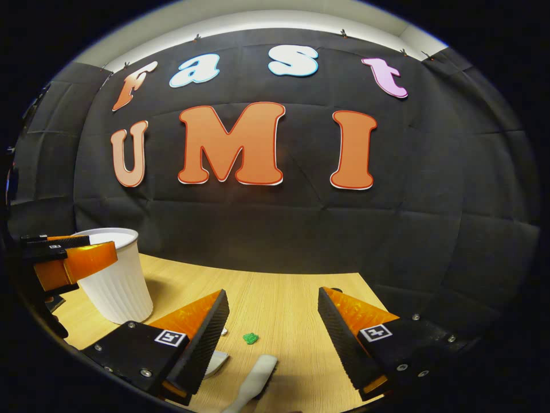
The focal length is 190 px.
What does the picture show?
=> A fisheye view shows an open gripper with orange and black jaws over a wooden table with a white bin and a few small items, in front of a black backdrop with large decorative letters.
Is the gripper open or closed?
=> It is open.
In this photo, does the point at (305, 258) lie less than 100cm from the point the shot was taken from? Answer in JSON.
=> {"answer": true}
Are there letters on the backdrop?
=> Yes, there are large letters on the backdrop.
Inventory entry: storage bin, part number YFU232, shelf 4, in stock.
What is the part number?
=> The part number is YFU232.
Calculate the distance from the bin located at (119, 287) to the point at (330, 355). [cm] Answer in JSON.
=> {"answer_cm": 43.4}
